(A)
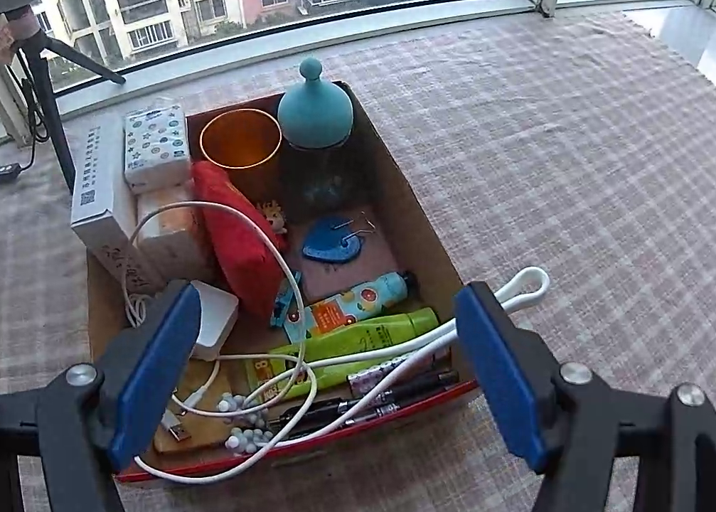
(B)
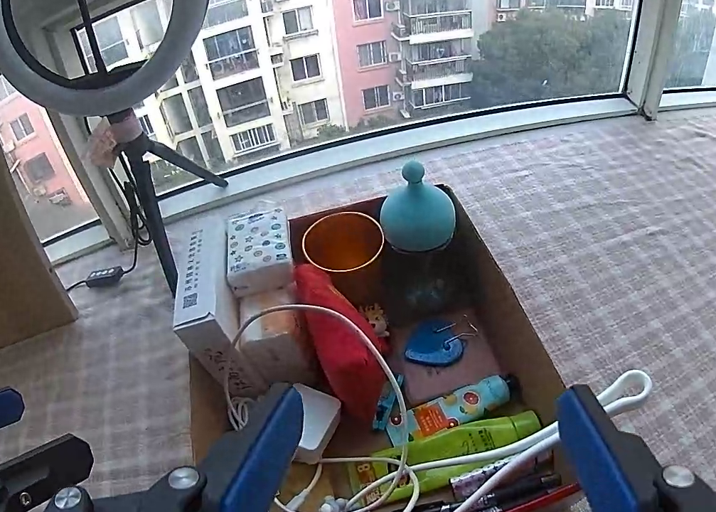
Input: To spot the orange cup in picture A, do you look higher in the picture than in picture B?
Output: yes
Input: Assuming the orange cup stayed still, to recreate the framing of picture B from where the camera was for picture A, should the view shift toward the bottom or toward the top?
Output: toward the top
